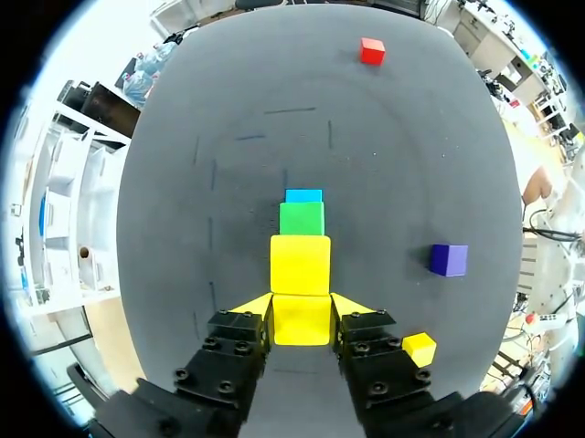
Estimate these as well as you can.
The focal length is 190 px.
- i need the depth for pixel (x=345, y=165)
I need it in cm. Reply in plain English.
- Roughly 18.5 cm from the viewpoint.
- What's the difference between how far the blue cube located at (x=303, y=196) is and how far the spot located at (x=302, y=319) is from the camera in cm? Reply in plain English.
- Roughly 6.4 cm farther from the camera.
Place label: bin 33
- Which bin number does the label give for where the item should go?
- The label says the item should go in bin 33.
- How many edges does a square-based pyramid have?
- A square-based pyramid has eight edges.
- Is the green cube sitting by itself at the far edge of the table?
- No, the cube by itself near the far edge is red, not green.
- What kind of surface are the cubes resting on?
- They are on a dark grey tabletop with rounded edges and some scuff marks.
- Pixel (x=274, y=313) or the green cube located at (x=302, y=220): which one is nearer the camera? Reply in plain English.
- Pixel (x=274, y=313) is in front.
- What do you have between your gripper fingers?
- I have a yellow cube between my gripper fingers.
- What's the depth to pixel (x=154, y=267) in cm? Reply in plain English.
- The depth is 19.9 cm.
